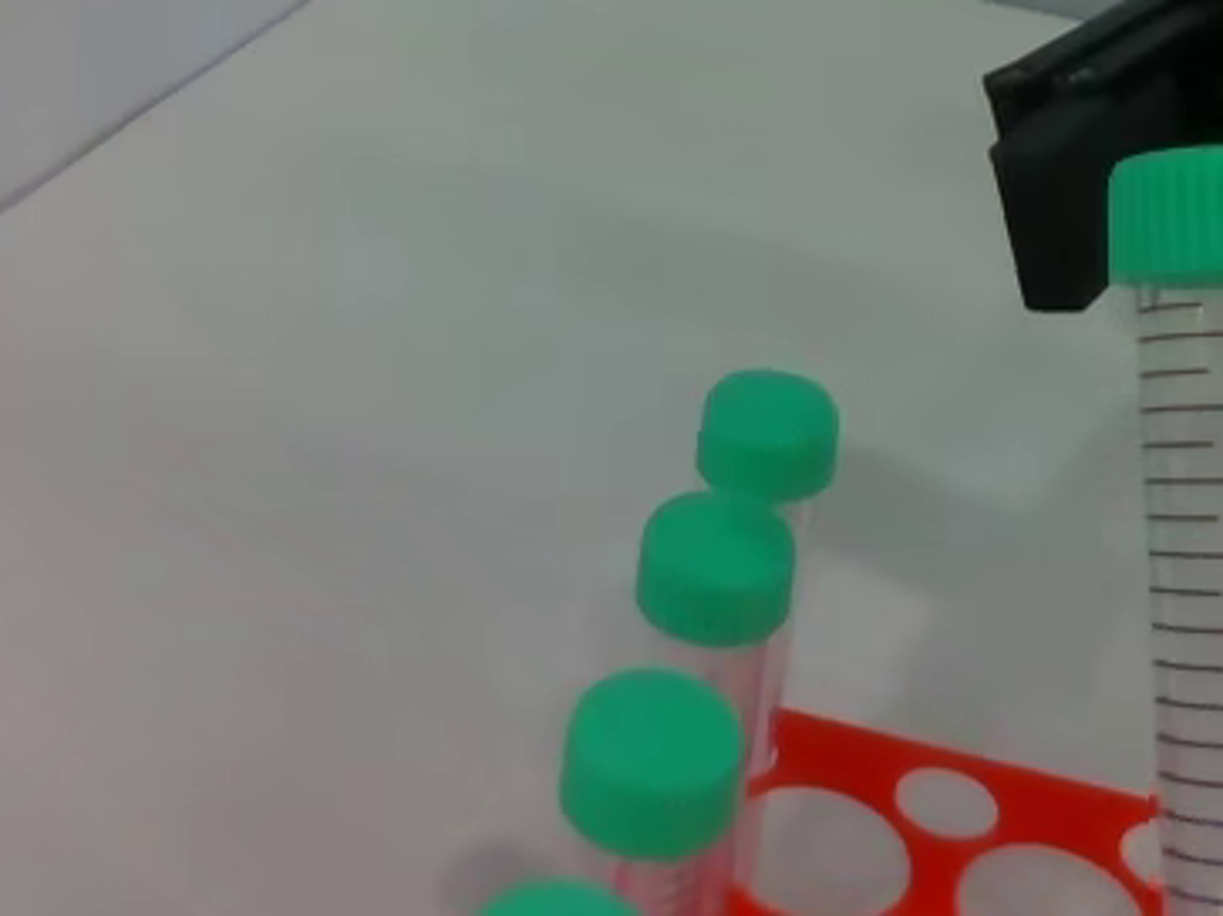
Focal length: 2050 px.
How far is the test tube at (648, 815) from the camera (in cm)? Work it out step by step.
Actual size ≈ 1.9 cm
Edge pixels: (562, 799), (727, 831)
Size in pixels = √((727 - 562)² + (831 - 799)²) = 168 px
Depth = focal length × actual size / size in pixels = 2050 × 1.9 / 168 = 23.2 cm
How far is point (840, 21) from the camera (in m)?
0.77
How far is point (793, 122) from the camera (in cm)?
67.9
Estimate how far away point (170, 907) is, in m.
0.35
